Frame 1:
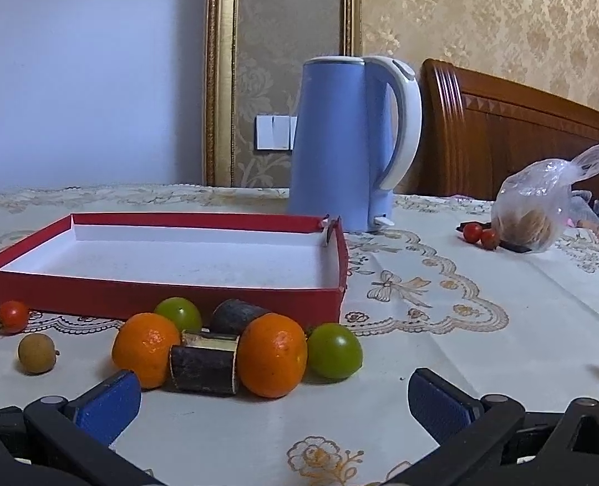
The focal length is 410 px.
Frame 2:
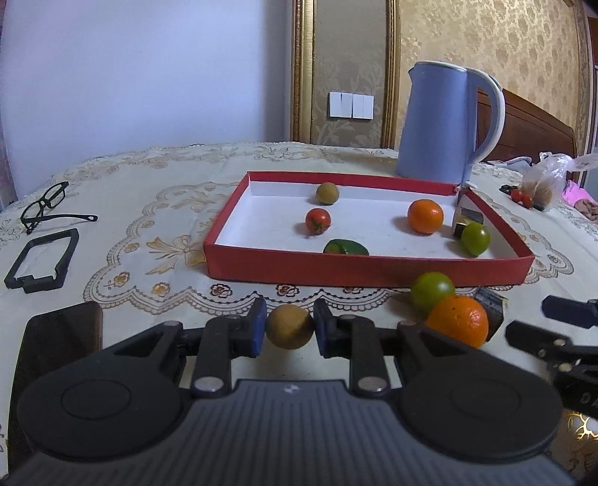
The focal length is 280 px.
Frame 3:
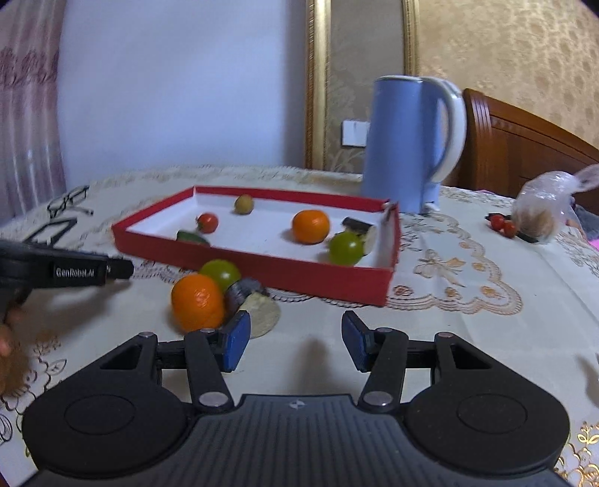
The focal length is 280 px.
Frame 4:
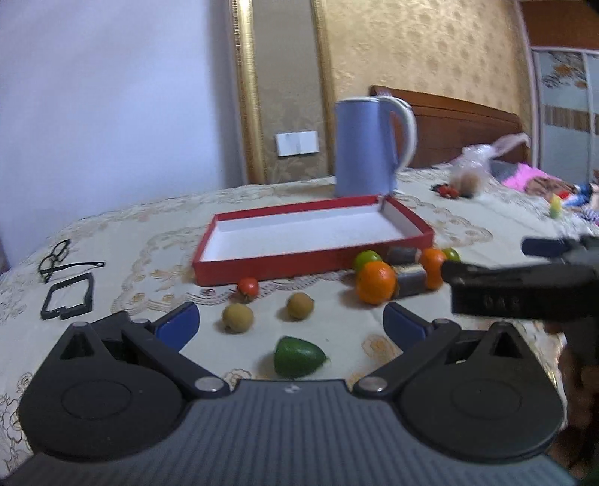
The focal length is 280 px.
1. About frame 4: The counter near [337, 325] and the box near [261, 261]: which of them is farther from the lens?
the box
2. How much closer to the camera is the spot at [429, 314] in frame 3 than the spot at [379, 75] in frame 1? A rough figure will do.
28 centimeters
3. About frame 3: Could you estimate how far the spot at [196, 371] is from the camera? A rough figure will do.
7 centimeters
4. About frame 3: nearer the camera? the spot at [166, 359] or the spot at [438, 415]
the spot at [438, 415]
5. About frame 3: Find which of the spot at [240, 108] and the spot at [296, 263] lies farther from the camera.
the spot at [240, 108]
